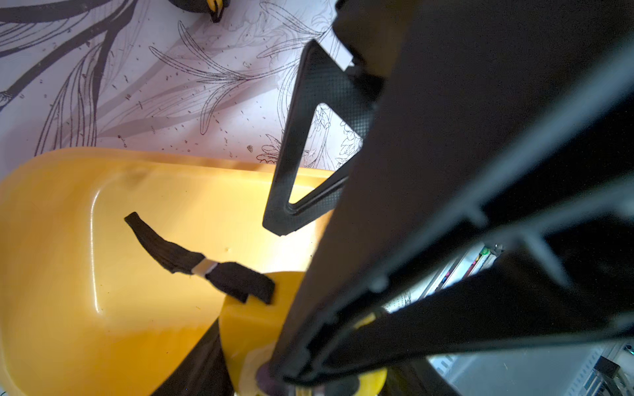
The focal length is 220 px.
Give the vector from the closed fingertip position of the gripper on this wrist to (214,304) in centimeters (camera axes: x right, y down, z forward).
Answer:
(-9.1, 4.9, 12.0)

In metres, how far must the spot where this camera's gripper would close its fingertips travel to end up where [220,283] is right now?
0.046

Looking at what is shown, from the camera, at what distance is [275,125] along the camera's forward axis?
0.214 m

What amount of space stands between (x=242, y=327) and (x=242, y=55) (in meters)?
0.206

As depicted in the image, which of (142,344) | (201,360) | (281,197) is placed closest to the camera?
(201,360)

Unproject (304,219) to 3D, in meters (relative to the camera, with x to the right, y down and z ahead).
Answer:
(-0.002, 0.011, 0.110)

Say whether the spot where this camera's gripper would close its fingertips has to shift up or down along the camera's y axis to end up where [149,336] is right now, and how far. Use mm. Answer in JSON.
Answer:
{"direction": "down", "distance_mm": 67}

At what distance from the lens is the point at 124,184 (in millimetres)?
182

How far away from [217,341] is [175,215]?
158 mm

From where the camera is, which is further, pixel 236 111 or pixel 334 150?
pixel 334 150

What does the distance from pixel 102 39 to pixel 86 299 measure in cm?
19.0

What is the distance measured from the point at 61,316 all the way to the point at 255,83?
0.221 m

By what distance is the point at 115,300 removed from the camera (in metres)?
0.189

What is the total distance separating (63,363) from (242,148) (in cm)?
19.2

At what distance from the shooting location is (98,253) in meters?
0.181

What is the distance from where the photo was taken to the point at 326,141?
0.232 metres

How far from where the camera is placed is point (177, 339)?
0.200 meters

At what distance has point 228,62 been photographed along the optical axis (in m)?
0.195

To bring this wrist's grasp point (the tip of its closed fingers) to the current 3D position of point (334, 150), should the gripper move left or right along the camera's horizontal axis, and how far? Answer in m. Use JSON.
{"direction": "right", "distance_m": 0.027}

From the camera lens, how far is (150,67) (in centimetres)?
17.9

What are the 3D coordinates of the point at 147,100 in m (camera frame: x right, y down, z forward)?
(-0.131, -0.072, 0.181)

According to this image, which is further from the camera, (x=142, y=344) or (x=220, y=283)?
(x=142, y=344)

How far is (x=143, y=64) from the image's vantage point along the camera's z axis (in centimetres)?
17.7

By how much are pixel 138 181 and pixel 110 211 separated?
3.1 cm

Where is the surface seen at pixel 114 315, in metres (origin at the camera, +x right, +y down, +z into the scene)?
(-0.166, 0.097, 0.190)

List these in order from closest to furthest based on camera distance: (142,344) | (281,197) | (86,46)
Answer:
(281,197)
(86,46)
(142,344)

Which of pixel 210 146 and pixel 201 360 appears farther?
pixel 210 146
